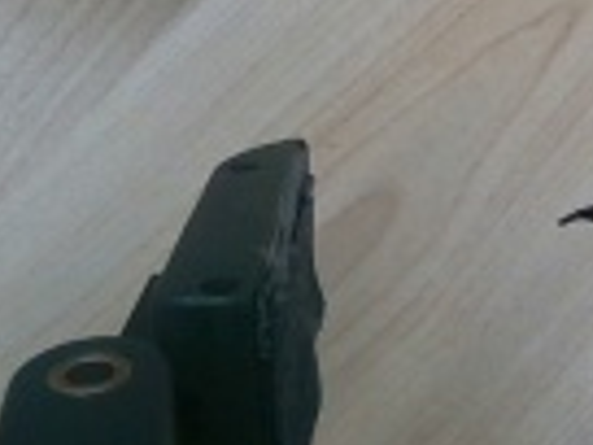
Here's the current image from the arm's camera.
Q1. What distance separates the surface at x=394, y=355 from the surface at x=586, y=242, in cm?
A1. 3.9

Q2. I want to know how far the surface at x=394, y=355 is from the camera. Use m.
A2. 0.161

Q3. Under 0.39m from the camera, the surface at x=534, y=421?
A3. Yes

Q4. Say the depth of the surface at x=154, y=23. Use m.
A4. 0.169

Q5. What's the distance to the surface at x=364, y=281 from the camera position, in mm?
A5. 163

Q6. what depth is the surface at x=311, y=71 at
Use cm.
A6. 16.7

